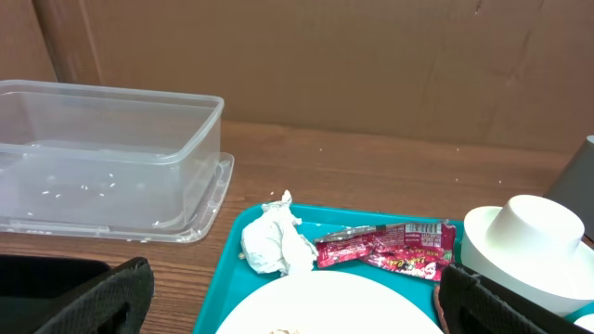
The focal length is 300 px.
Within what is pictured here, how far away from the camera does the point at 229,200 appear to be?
1.287 ft

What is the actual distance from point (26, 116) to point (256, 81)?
356mm

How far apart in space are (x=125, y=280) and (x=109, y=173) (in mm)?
242

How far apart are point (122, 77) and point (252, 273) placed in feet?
1.664

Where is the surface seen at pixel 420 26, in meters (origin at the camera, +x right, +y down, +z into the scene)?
(0.207, -0.238, 0.504)

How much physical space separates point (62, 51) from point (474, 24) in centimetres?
74.8

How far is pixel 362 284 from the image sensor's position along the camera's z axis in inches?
10.28

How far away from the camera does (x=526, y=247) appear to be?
254 mm

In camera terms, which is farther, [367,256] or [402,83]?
[402,83]

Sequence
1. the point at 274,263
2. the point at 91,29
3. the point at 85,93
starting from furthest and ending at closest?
the point at 91,29, the point at 85,93, the point at 274,263

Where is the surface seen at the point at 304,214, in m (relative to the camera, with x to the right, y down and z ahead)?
(0.009, 0.057, 0.365)

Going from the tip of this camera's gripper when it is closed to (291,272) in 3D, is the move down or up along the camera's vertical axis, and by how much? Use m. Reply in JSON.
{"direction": "down", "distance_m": 0.062}

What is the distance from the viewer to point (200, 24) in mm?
529

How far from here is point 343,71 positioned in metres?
0.551

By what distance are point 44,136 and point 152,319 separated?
378mm

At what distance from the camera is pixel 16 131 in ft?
1.375

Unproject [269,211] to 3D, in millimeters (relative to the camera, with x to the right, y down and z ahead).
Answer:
(-29, 44, 307)

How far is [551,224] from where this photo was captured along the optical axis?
0.824 feet

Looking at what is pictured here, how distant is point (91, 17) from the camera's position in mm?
535

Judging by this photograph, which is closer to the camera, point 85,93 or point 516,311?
point 516,311

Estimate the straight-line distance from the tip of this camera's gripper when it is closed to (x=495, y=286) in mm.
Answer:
55

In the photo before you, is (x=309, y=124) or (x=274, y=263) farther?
(x=309, y=124)

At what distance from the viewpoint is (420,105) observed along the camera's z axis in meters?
0.572

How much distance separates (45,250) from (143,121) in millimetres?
202

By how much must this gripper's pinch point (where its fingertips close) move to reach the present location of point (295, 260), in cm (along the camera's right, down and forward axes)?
(-0.1, 5.1, 18.1)

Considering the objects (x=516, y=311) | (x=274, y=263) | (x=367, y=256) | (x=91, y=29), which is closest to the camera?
(x=516, y=311)

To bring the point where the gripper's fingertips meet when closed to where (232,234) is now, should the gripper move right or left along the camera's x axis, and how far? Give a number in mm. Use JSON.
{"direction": "left", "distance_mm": 68}
